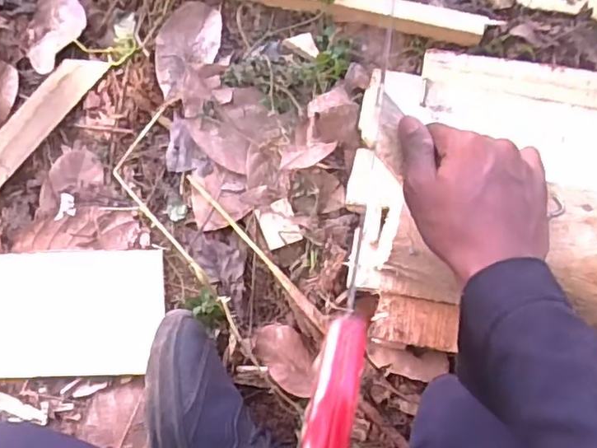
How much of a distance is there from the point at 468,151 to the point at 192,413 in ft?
0.867

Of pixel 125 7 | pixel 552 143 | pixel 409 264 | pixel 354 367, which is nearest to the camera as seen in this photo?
pixel 354 367

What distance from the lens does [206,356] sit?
1.422 ft

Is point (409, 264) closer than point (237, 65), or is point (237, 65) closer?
point (409, 264)

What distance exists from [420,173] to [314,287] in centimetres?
16.9

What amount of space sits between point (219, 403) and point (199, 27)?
33.5cm

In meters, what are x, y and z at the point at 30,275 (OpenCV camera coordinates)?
(-0.250, 0.048, 0.519)

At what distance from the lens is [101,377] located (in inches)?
19.76

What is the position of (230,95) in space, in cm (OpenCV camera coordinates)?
(-6.0, -11.5, 50.2)

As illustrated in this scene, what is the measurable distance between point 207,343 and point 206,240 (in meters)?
0.097

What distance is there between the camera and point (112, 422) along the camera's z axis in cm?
48.7

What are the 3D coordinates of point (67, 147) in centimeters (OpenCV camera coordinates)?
(-21.8, -7.3, 52.9)

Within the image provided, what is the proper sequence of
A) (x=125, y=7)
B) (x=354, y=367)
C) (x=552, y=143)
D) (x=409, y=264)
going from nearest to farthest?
(x=354, y=367) < (x=409, y=264) < (x=552, y=143) < (x=125, y=7)

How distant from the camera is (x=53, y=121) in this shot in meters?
0.522

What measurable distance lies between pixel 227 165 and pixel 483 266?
257 mm

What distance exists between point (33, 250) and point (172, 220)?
0.136 m

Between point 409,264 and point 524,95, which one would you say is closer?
point 409,264

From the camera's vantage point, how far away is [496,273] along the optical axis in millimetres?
322

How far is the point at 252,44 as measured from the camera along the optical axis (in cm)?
52.0

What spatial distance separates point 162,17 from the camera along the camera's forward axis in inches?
20.59

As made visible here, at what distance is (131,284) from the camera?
1.679 ft

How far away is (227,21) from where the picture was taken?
527mm

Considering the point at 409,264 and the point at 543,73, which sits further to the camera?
the point at 543,73
